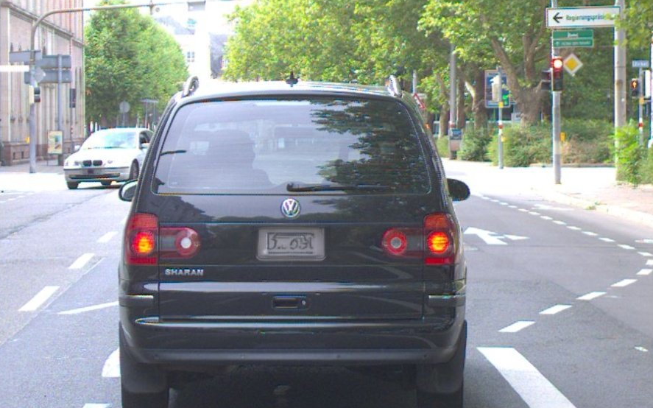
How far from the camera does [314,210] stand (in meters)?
11.9

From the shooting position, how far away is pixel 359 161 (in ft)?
39.4

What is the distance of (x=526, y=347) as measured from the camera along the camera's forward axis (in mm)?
17254

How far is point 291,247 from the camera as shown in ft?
39.2

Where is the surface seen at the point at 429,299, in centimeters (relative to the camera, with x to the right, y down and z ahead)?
(49, 45, 1197)

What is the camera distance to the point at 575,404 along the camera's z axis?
543 inches

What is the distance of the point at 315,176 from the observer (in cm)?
1200

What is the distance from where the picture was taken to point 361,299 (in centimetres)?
1193

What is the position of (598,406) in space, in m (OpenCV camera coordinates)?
(1.49, 1.10, 13.85)

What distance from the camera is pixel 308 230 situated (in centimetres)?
1187

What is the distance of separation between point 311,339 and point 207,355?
506mm

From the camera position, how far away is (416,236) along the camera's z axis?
39.0ft

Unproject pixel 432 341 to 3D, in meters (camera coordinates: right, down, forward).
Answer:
(0.50, 0.64, 11.93)

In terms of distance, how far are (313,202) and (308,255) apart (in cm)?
26
